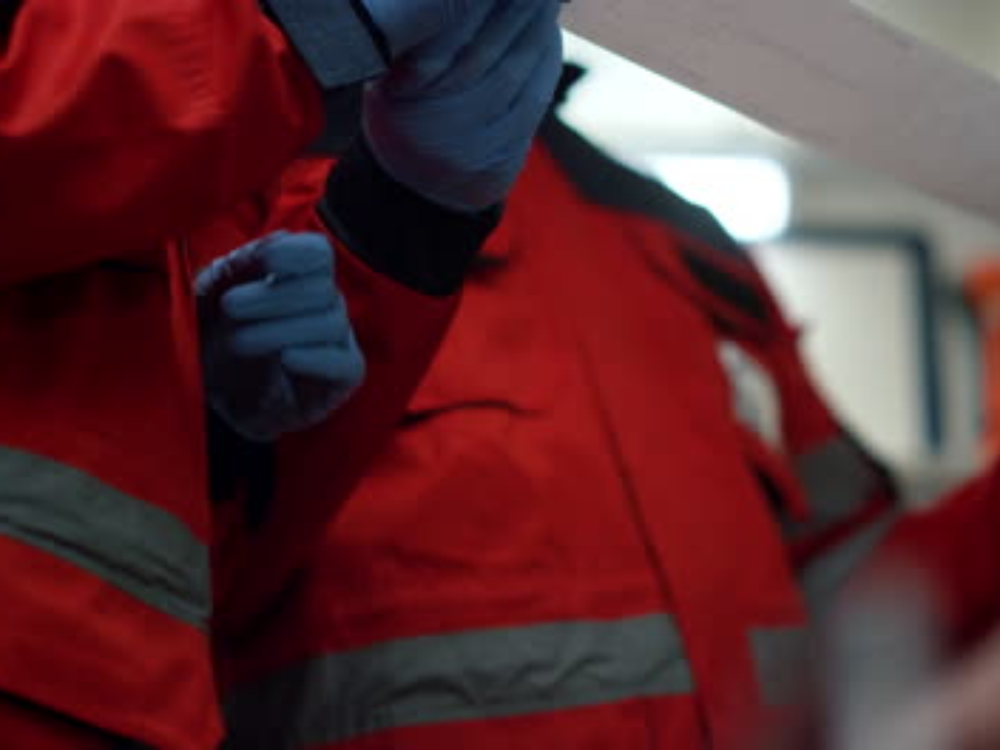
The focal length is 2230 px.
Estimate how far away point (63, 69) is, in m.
1.03
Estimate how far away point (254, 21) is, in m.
1.06
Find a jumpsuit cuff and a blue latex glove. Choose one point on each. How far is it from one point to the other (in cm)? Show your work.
Jumpsuit cuff: pixel (401, 225), depth ≈ 119.5 cm
Blue latex glove: pixel (276, 336), depth ≈ 117.7 cm
Difference in the image plane ≈ 8.8 cm
Depth difference = 119.5 - 117.7 = 1.8 cm
Distance = √(difference in the image plane² + depth difference²) = √(8.8² + 1.8²) = 9.0 cm
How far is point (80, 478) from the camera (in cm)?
108.0
